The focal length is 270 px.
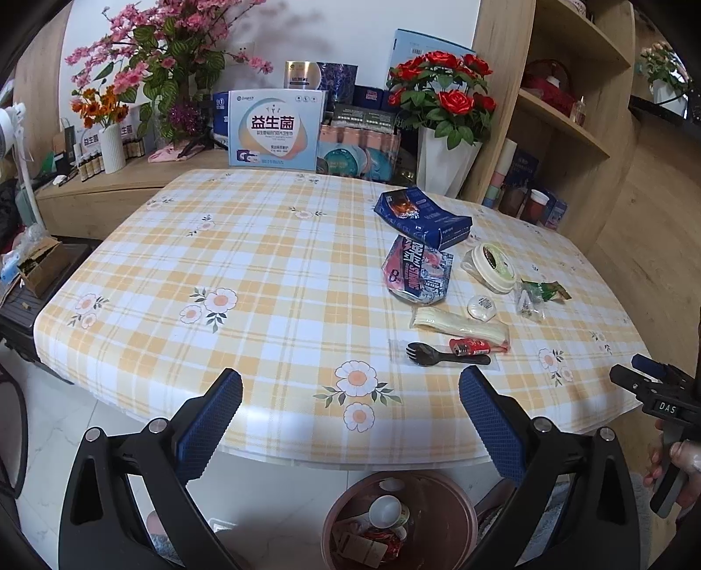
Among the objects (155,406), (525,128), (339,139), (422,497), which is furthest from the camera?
(525,128)

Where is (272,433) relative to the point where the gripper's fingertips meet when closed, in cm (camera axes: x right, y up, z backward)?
(-6.4, -8.4, -6.7)

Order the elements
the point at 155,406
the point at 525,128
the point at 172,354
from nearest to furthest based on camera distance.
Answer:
the point at 155,406 → the point at 172,354 → the point at 525,128

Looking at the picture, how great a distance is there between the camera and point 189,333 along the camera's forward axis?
0.243 metres

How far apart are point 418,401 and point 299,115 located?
2.286 feet

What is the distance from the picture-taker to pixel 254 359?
0.238 meters

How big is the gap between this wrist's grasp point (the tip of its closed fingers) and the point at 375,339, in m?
0.151

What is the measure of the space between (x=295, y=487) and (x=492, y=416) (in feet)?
2.130

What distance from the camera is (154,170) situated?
0.663 meters

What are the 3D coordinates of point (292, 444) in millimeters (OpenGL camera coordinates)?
(-47, -128, -196)

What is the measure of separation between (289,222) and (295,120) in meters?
0.386

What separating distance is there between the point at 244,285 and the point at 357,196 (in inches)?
13.06

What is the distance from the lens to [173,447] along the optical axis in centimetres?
5.7

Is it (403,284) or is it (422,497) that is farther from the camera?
(422,497)

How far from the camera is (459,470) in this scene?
59.3 cm

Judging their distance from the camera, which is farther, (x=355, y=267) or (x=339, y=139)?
(x=339, y=139)

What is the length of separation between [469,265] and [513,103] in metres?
0.465

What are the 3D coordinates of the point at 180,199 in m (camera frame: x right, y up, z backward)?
(-0.342, 0.188, -0.450)

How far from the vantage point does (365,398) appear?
8.92 inches

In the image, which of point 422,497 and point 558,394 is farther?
point 422,497

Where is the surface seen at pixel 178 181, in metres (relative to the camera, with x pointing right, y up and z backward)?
(-0.409, 0.264, -0.516)

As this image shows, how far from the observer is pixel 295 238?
0.391m

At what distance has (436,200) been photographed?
60.8 cm

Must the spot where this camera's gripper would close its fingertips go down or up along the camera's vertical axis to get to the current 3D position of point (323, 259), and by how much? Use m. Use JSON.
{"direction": "up", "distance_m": 0.078}

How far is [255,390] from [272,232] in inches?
9.98

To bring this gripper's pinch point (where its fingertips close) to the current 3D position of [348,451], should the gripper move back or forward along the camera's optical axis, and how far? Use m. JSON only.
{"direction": "forward", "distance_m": 0.068}

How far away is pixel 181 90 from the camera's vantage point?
0.612 metres
